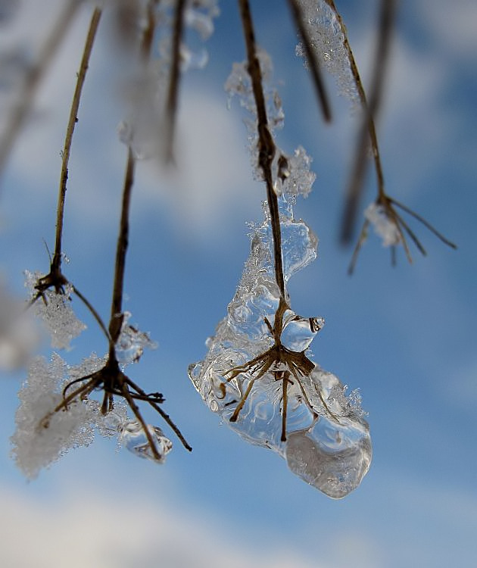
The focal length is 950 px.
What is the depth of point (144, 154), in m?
0.084
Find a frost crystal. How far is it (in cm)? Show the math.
Location: (284, 371)
Endpoints: (252, 226), (329, 496)
Apparent size = √((329 − 252)² + (496 − 226)²) = 281 px
Physical size ≈ 3.1 cm
Distance from the camera = focal length × physical size / apparent size = 950 × 3.1 / 281 = 10.5 cm
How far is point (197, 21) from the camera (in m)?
0.082
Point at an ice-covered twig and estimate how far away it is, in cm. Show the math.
Location: (57, 256)
Endpoints: (60, 292), (96, 8)
Apparent size = √((96 − 60)² + (292 − 8)²) = 286 px
Physical size ≈ 3.0 cm
Distance from the camera = focal length × physical size / apparent size = 950 × 3.0 / 286 = 10.0 cm
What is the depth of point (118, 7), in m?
0.084
